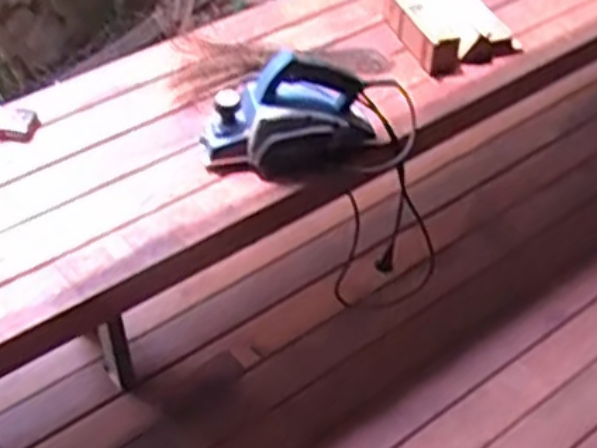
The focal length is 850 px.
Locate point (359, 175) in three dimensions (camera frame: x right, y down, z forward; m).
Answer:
(0.099, -0.078, 1.375)

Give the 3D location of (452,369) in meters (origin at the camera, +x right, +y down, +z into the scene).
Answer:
(0.285, 0.270, 1.575)

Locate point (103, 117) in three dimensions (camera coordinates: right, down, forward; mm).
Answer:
(-329, -180, 1434)

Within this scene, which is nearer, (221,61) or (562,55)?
(221,61)

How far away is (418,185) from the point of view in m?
1.963

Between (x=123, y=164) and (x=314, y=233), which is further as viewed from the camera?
(x=314, y=233)

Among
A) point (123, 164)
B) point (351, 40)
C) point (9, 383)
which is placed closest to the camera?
point (123, 164)

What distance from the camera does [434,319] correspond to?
164.7 centimetres

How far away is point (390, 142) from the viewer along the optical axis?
1379 millimetres

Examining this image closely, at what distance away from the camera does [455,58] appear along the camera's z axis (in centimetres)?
158.2

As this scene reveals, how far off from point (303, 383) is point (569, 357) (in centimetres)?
52.2

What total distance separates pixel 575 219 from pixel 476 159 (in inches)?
10.75

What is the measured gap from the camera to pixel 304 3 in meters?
1.756

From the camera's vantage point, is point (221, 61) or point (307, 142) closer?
point (307, 142)

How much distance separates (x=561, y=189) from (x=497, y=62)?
52.1cm

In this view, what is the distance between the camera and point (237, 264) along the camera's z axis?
5.514ft

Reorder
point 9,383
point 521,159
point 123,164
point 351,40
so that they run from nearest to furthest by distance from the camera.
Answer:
1. point 123,164
2. point 9,383
3. point 351,40
4. point 521,159

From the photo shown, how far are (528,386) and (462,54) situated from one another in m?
0.626

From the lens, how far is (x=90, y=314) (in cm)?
113.2

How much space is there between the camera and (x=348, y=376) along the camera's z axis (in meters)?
1.533

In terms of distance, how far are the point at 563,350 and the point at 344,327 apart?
0.427 m

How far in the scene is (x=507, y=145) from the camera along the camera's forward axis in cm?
212.9

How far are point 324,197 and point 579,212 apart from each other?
0.854 metres
